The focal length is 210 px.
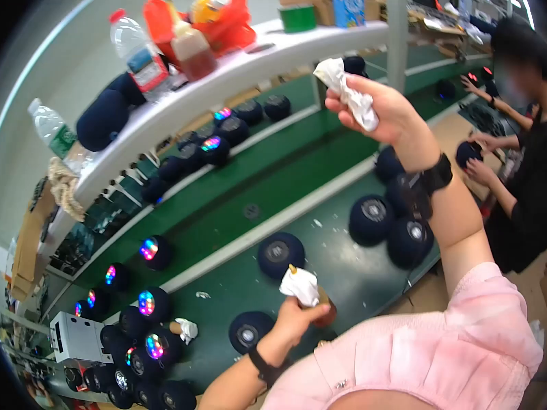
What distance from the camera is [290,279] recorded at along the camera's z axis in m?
0.340

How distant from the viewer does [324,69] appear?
0.203 metres

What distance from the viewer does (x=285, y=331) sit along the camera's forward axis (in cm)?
30.7

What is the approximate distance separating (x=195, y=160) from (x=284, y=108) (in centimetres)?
47.7

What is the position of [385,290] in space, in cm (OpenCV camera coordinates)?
(31.1, 24.1, 49.4)

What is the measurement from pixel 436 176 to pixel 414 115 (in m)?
0.081

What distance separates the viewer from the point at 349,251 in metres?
0.594

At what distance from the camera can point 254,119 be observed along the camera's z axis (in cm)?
98.8

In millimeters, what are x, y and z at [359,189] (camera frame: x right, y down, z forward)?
(303, -56, 699)

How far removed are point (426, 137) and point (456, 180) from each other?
9.1 centimetres

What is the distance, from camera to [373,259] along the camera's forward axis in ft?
1.817

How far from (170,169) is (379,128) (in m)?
0.948

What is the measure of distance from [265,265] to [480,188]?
0.805m

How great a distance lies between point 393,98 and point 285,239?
1.451ft

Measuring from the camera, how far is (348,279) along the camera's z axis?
21.86 inches

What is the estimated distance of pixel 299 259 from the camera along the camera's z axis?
55.0 cm

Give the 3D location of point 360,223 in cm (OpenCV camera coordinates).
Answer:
(24.8, 5.3, 56.4)

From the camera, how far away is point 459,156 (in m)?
0.549
